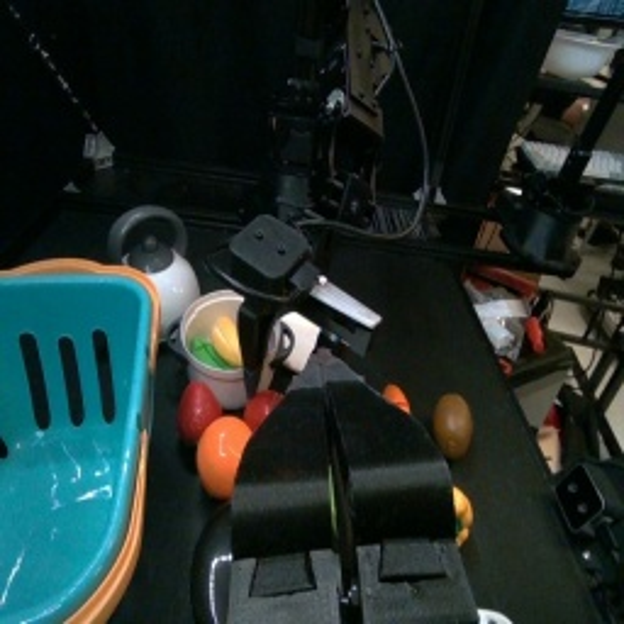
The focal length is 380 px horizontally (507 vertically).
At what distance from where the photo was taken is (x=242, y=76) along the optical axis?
0.764 m

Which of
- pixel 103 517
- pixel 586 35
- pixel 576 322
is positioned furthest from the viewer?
pixel 576 322

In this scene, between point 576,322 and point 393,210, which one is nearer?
point 393,210

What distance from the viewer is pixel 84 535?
0.330 meters

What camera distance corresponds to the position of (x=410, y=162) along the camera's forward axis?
2.846 ft

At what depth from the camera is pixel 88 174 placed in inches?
29.55

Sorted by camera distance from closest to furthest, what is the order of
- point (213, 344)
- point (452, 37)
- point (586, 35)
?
point (213, 344)
point (452, 37)
point (586, 35)

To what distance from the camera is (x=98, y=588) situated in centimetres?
19.3

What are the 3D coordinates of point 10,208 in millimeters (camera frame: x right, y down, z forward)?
(-452, -119, 565)

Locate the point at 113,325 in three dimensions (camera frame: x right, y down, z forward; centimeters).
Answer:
(-18.7, 0.8, 35.4)

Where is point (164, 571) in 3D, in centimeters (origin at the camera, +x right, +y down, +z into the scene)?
(-12.9, 16.7, 32.9)

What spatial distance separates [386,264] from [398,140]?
10.85 inches

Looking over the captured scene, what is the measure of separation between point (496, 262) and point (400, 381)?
0.378 metres

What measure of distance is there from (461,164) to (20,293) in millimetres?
810

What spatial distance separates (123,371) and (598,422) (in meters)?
1.718

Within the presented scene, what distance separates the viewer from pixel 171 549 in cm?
34.0

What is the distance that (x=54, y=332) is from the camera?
1.141 ft

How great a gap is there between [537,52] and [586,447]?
43.98 inches

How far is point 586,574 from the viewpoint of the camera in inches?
14.58

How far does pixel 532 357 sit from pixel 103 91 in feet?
3.401

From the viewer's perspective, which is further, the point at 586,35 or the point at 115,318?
the point at 586,35

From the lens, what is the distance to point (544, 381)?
3.090 ft

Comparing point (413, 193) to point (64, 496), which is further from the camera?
point (413, 193)
